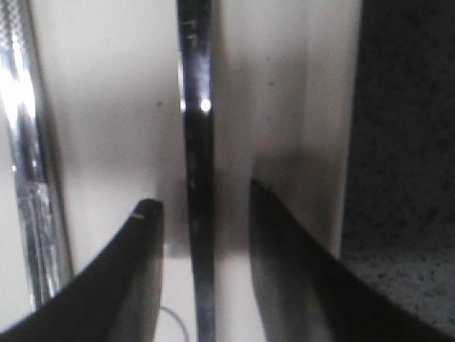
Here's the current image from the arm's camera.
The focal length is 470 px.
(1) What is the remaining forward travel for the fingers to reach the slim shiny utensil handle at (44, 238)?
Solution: 0.6 inches
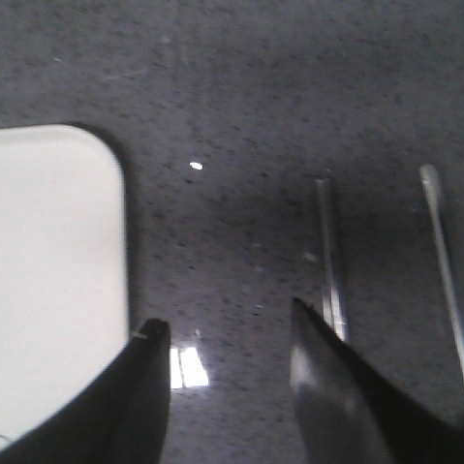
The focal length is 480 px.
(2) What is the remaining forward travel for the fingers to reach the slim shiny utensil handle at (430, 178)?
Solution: 6.0 inches
